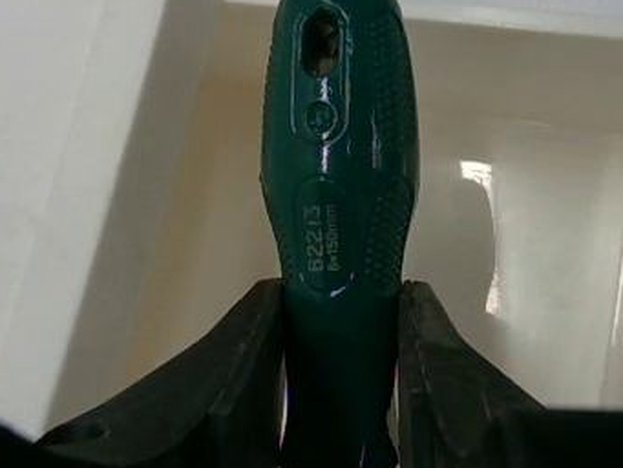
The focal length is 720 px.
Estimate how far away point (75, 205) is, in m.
0.155
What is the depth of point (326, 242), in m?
0.127
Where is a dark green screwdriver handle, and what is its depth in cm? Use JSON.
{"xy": [342, 158], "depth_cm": 12.6}
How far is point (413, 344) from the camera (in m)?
0.108
